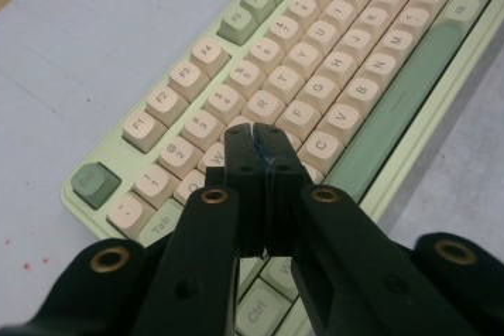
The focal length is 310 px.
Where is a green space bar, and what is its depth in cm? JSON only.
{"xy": [353, 172], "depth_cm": 14.0}
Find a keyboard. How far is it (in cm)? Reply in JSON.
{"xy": [342, 71], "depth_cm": 16.1}
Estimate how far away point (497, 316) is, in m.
0.048
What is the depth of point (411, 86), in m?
0.151
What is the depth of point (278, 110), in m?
0.160
